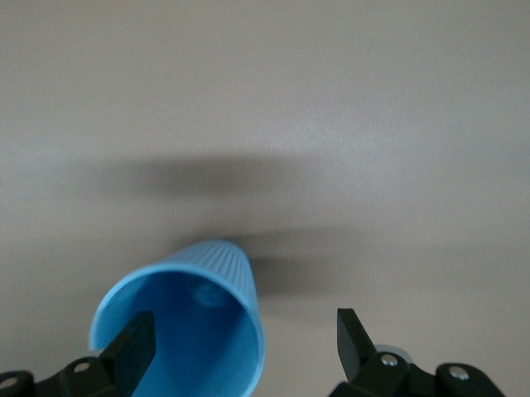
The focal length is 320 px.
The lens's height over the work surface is 9 inches.
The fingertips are 3 inches off the work surface.
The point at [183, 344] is 2 inches above the work surface.
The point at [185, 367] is 3 inches above the work surface.
